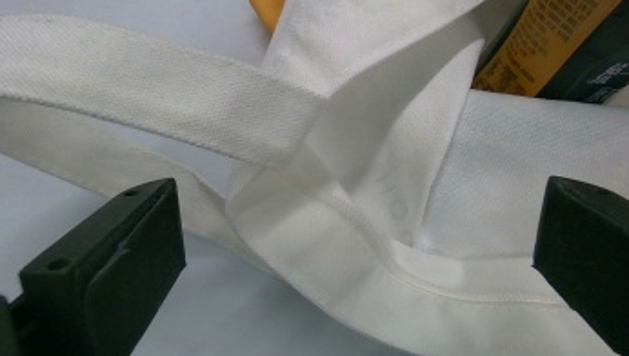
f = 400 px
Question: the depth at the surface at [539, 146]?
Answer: Maybe 14.2 centimeters.

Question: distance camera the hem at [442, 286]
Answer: The depth is 14.2 centimeters.

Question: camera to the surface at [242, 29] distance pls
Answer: About 23.1 centimeters.

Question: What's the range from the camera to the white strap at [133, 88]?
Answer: Around 9.5 centimeters.

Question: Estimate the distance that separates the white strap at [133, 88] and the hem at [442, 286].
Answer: Estimated: 11.8 centimeters.

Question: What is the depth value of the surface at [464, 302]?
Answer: It's roughly 13.6 centimeters from the lens.

